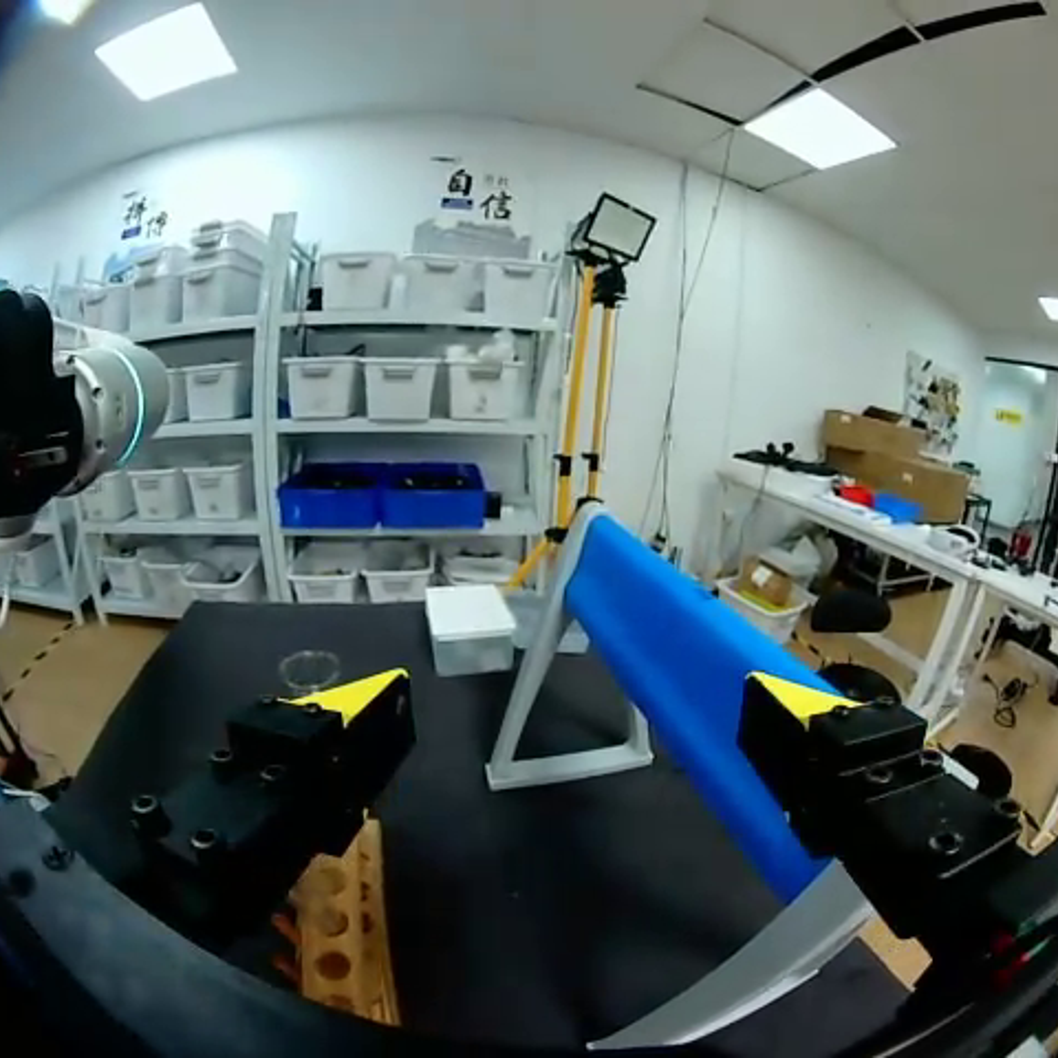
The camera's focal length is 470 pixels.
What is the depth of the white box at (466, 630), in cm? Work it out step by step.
True span ≈ 10.8 cm
Edge pixels: (428, 630), (516, 630)
Span in the image = 516 - 428 = 88 px
Distance from the camera = focal length × true span / span in the image = 470 × 10.8 / 88 = 57.7 cm
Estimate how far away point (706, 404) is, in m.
2.68
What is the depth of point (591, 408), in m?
2.39
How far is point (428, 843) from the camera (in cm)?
30.3
